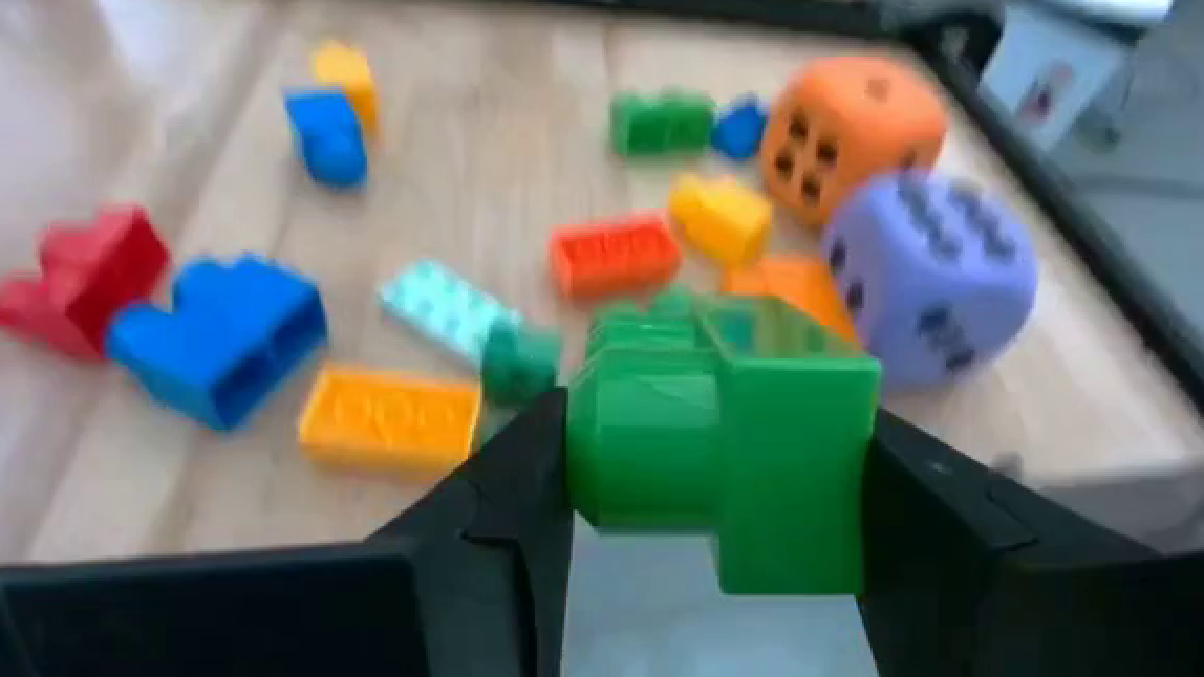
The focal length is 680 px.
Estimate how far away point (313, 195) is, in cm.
37.0
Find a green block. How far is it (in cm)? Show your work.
Location: (722, 413)
Endpoints: (566, 429), (865, 455)
Span in the image = sqrt((865 - 566)^2 + (455 - 429)^2) = 300 px
Real span: about 3.8 cm
Distance from the camera = focal length * real span / span in the image = 680 * 3.8 / 300 = 8.6 cm
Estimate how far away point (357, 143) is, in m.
0.370
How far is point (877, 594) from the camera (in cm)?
8.4
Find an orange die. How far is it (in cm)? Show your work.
Location: (856, 124)
Endpoints: (763, 173), (929, 83)
Span in the image = sqrt((929 - 763)^2 + (173 - 83)^2) = 189 px
Real span: about 11.1 cm
Distance from the camera = focal length * real span / span in the image = 680 * 11.1 / 189 = 39.9 cm
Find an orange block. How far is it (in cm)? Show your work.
Location: (387, 422)
Endpoints: (306, 409), (472, 434)
Span in the image = sqrt((472 - 306)^2 + (434 - 409)^2) = 168 px
Real span: about 6.4 cm
Distance from the camera = focal length * real span / span in the image = 680 * 6.4 / 168 = 25.9 cm
